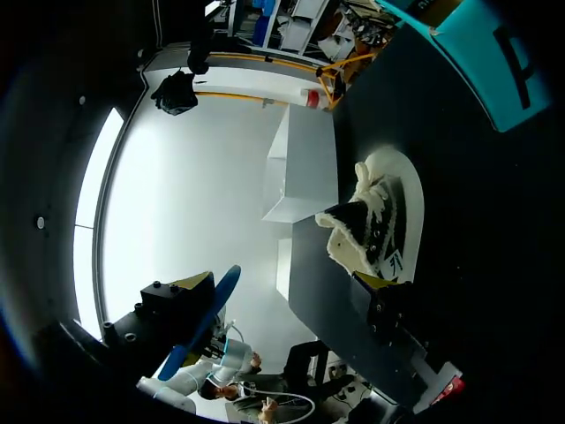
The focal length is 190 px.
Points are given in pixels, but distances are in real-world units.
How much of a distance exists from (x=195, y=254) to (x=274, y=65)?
2192 mm

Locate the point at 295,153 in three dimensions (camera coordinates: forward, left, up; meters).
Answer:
(0.443, -0.027, 0.139)

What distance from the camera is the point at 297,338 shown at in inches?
62.37

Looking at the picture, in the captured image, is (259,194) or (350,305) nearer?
(350,305)

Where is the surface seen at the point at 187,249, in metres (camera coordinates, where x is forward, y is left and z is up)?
(1.447, 0.844, -0.345)

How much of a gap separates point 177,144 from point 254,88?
1128mm

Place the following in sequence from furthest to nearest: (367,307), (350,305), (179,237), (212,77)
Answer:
(212,77) → (179,237) → (350,305) → (367,307)

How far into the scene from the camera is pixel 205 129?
63.92 inches

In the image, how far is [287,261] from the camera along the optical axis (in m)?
1.342

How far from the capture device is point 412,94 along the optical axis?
0.209 meters

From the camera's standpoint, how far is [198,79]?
159.7cm

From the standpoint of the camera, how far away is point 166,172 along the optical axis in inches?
58.84

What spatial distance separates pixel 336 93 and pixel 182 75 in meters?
1.577

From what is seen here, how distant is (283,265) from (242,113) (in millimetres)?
1520

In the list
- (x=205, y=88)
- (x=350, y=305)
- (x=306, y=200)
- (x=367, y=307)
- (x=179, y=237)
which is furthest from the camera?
(x=205, y=88)

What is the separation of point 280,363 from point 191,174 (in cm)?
213.8

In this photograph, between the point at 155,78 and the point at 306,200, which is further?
the point at 155,78

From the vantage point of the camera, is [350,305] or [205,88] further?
[205,88]

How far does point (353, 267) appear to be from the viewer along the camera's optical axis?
25.9cm

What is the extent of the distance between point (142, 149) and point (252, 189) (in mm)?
1311

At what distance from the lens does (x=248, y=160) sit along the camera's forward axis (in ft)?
5.501

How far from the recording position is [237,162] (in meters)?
1.651

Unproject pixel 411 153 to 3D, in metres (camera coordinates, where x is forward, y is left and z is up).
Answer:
(0.228, -0.196, 0.087)
